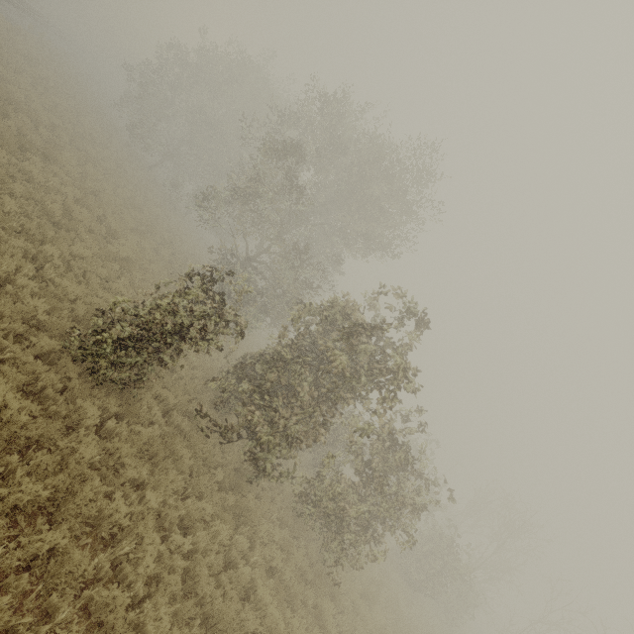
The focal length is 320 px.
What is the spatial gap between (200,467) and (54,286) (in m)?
5.95

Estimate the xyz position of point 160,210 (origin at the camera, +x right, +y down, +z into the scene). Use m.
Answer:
(-12.88, -8.79, 26.17)

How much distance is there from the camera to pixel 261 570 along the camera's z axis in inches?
322

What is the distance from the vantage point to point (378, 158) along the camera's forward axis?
1770 cm

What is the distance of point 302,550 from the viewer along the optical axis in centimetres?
1080

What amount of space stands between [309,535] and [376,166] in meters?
19.5

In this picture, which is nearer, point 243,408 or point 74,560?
point 74,560

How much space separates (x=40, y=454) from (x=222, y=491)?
5292 mm

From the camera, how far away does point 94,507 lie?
5.13m

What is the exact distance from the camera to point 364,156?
20.1 metres

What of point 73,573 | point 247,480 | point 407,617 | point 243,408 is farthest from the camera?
point 407,617

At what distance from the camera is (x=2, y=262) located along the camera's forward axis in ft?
21.4

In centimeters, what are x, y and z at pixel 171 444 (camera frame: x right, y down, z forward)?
(-354, 311, 773)

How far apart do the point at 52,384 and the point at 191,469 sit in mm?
3931

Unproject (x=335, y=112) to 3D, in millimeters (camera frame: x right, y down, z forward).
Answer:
(1147, -12805, 19844)

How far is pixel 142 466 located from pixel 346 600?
9.33 meters

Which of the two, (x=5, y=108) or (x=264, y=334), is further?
(x=264, y=334)

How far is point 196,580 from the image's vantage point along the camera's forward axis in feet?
20.1

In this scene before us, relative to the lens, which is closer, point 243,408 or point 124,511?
point 124,511

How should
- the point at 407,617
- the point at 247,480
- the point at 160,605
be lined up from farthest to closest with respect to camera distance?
the point at 407,617, the point at 247,480, the point at 160,605

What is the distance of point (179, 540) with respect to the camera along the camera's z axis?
6.51 m

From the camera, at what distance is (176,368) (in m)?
11.2

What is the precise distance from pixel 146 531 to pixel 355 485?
24.3ft
